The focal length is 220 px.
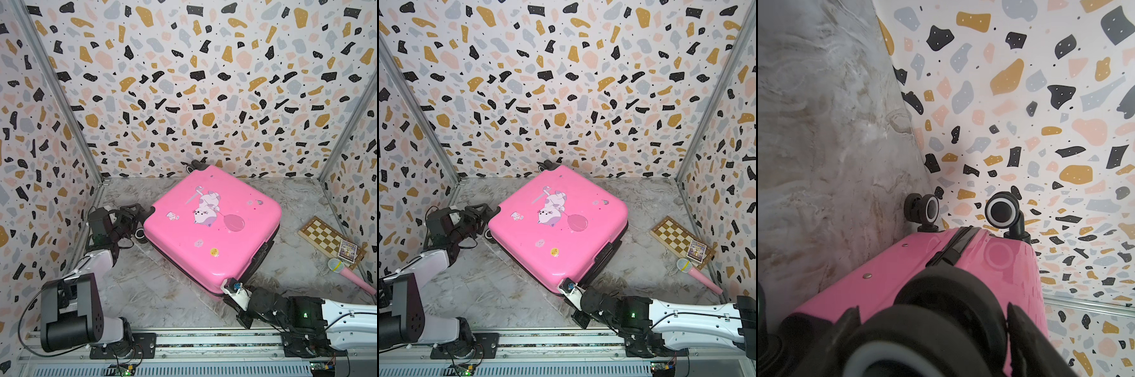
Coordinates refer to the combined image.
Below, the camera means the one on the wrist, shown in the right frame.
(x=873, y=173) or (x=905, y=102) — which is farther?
(x=905, y=102)

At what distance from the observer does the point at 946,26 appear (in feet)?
1.076

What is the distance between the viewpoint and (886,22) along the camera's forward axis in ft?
1.097

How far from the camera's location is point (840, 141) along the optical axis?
250 mm

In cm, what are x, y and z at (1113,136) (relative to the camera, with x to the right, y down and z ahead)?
(29.2, -8.5, 40.0)

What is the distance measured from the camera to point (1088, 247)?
62.5 cm

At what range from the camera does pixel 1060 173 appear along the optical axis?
0.478 metres

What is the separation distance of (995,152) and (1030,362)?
42.6 cm

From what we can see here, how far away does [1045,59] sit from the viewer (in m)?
0.338

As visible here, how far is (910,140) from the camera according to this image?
0.427 metres

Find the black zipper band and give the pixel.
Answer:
(958, 242)

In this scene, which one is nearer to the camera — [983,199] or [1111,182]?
[1111,182]

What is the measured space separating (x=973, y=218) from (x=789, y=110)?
530 millimetres

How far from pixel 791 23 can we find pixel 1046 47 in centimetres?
31.9

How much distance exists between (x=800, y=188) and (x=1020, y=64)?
0.345 metres

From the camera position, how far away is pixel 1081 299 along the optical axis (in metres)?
0.827

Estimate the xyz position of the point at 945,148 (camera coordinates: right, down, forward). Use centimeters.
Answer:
(-0.5, -8.2, 49.3)

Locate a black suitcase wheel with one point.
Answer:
[943,288]

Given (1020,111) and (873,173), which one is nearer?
(873,173)
